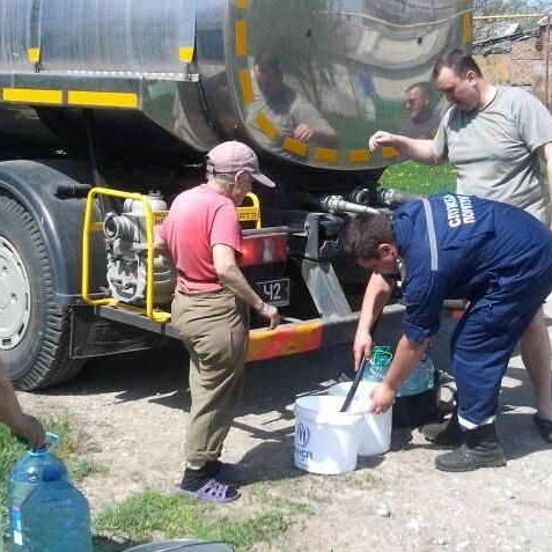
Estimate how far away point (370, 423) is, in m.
4.79
